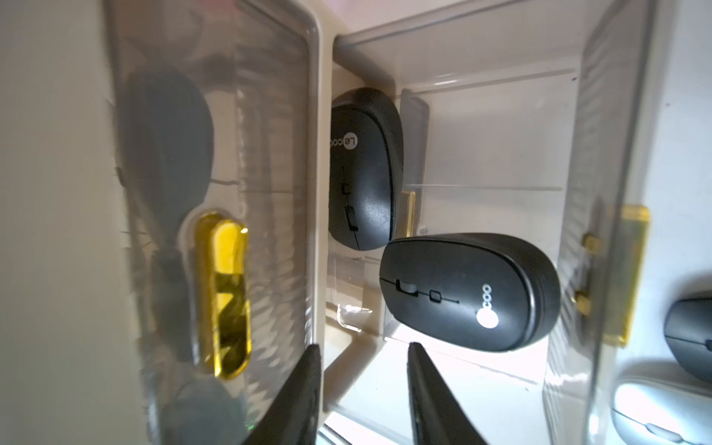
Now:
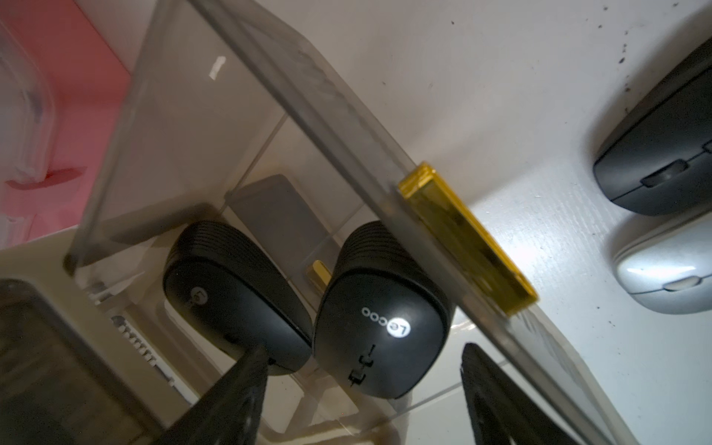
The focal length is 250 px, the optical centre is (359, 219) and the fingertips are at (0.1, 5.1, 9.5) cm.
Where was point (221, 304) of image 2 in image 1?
[359, 160]
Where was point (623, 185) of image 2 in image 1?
[688, 333]
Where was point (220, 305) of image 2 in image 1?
[358, 159]
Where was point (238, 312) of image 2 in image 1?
[364, 176]
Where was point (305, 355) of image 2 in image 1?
[378, 245]
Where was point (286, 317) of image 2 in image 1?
[393, 215]
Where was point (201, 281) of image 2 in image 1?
[360, 133]
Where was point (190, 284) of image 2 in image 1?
[351, 128]
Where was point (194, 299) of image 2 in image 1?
[344, 141]
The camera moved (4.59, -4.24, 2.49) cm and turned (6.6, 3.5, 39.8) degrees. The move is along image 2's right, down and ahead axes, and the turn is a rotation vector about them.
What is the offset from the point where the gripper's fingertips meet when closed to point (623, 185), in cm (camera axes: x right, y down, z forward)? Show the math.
In image 1: (688, 333)
Lens distortion: small, but non-square pixels can throw off triangulation
Estimated depth ~ 14.4 cm
Right of the camera ~ 15.3 cm
Down from the camera ~ -1.8 cm
From the fingertips = (right, down, depth) - fingertips = (15.3, -1.8, 14.4) - (0.1, 5.1, 9.5) = (15.2, -6.9, 4.9) cm
Between the fingers? no
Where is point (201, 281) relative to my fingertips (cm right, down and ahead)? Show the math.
In image 1: (360, 133)
Lens distortion: small
Without the rotation = (360, 133) rotated by (-6.6, -3.5, -39.8) degrees = (301, 185)
Parallax in x = 301 - 201 = 100 px
Pixels from centre = 301 - 359 = -58 px
Depth = (focal length * move right - pixels from centre * move ahead) / parallax = (250 * 4.59 - (-58) * 2.49) / 100 = (1147.5 - (-144.42)) / 100 = 1291.92 / 100 = 12.9 cm
Right of the camera ~ -8.2 cm
Down from the camera ~ 3.0 cm
From the fingertips = (right, down, depth) - fingertips = (-8.2, 3.0, 12.9) - (0.1, 5.1, 9.5) = (-8.3, -2.1, 3.4) cm
Between the fingers? no
